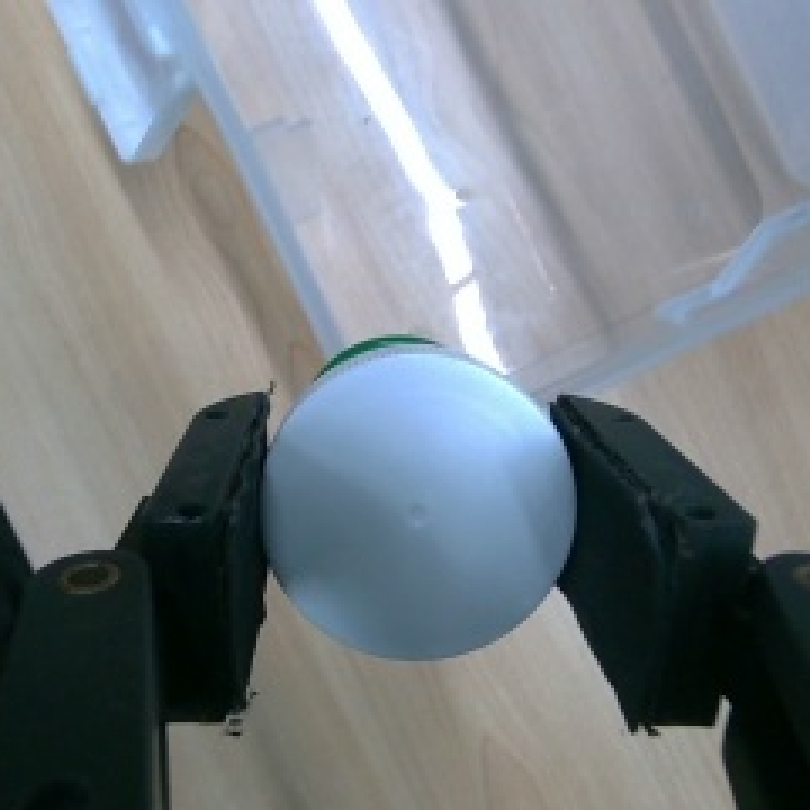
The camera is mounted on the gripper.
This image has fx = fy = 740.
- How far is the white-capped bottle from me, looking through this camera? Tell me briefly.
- Depth: 3.3 inches.
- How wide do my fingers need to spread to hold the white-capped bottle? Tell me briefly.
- Best guess: 1.5 inches.
